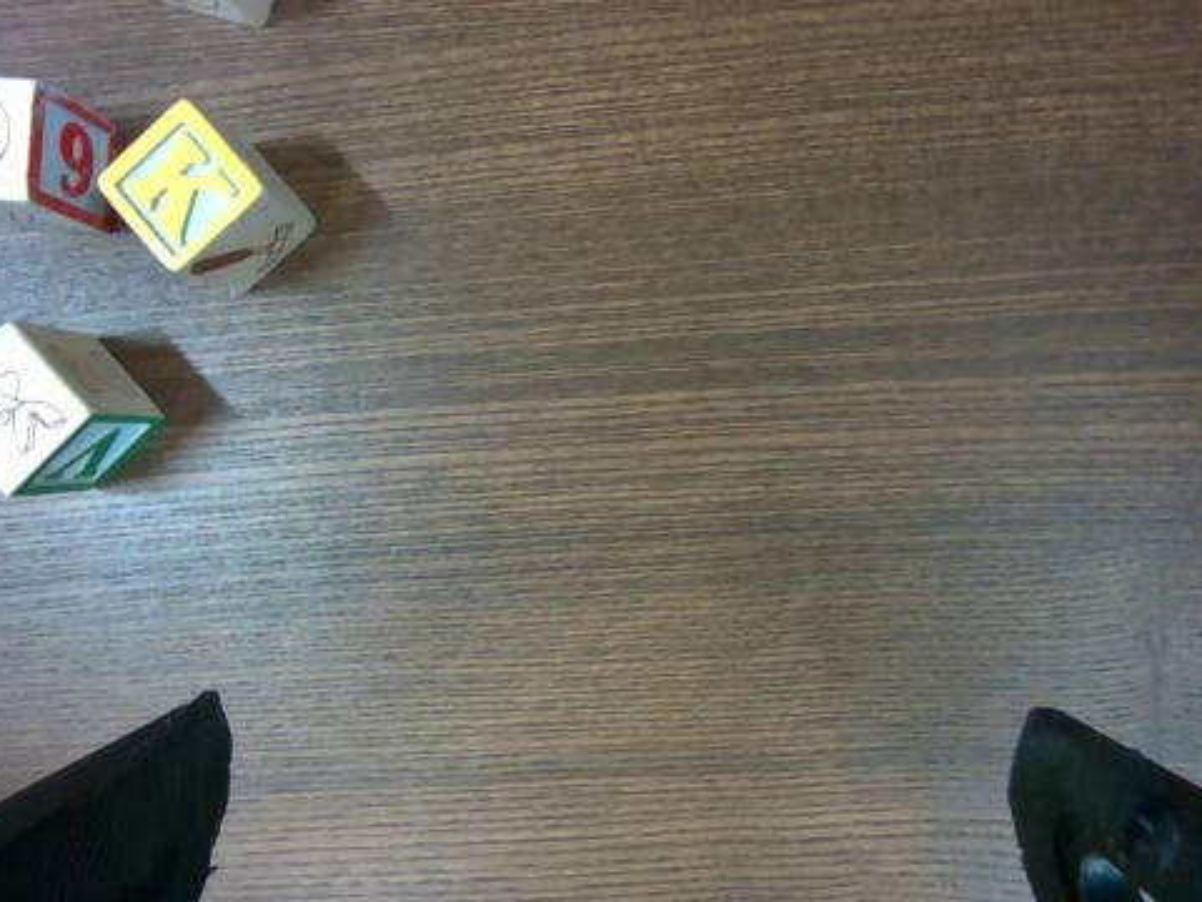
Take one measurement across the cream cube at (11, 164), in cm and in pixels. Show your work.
Actual span ≈ 3.2 cm
Edges: (8, 216), (17, 78)
Span in pixels = √((17 - 8)² + (216 - 78)²) = 138 px
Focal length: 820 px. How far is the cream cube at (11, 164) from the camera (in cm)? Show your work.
Distance = focal length × actual span / span in pixels = 820 × 3.2 / 138 = 19.0 cm
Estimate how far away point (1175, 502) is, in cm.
20.5
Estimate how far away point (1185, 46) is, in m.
0.21
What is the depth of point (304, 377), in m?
0.22
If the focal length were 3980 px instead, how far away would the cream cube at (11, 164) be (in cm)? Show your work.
Distance = focal length × actual span / span in pixels = 3980 × 3.2 / 138 = 92.3 cm
